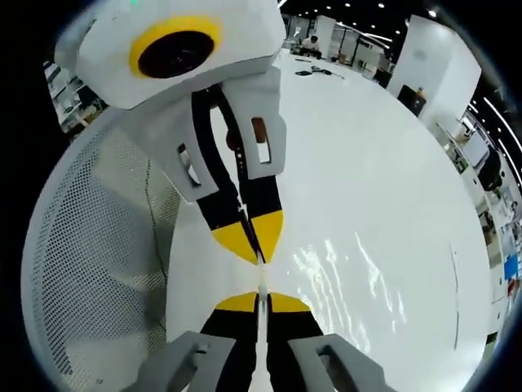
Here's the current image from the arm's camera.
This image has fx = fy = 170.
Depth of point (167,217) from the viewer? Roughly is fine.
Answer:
0.22 meters
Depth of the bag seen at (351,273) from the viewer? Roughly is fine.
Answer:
0.19 meters
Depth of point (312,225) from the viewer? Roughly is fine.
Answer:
0.22 meters
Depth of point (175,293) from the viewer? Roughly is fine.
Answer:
0.16 meters
